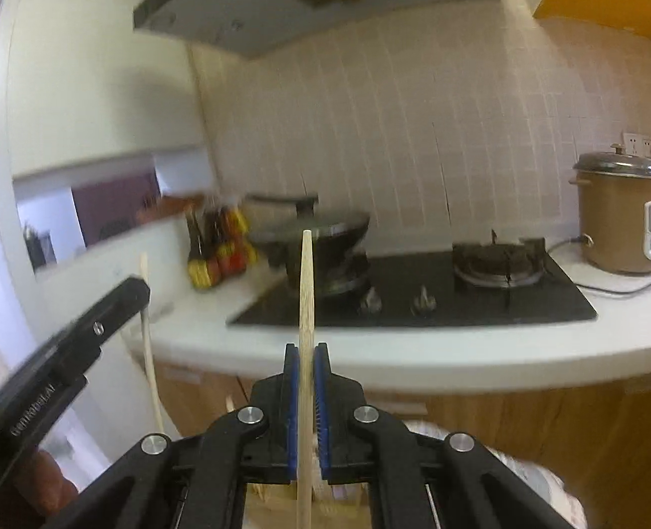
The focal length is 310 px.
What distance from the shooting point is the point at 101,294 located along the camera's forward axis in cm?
66.7

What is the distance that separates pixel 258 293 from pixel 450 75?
2.766 ft

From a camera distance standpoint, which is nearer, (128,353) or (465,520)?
(465,520)

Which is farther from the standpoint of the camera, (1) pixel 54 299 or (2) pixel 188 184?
(2) pixel 188 184

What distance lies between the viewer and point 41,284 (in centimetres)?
50.2

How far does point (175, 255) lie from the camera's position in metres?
0.93

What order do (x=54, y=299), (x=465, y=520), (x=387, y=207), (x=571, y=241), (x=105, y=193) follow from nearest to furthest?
1. (x=465, y=520)
2. (x=54, y=299)
3. (x=571, y=241)
4. (x=387, y=207)
5. (x=105, y=193)

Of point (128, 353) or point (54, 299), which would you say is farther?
point (128, 353)

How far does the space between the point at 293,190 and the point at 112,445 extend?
1.00m

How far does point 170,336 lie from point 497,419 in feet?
2.30

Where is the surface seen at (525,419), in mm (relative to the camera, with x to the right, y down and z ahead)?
(330, 242, 376)

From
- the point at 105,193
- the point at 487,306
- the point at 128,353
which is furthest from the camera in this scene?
the point at 105,193

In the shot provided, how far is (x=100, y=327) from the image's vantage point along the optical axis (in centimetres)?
11.3

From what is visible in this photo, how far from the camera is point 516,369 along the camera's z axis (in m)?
0.34

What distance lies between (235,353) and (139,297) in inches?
16.56

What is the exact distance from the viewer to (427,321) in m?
0.49

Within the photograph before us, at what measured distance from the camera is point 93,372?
603 mm

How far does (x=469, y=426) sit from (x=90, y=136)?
1.12 metres

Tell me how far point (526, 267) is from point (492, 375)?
0.32 m

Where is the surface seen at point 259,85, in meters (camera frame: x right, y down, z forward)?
(-0.221, -0.638, 0.944)

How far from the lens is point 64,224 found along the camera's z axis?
123.0cm

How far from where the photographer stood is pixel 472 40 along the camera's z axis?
2.158 feet

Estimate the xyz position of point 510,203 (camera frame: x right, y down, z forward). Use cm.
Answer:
(55.4, -18.7, 79.1)
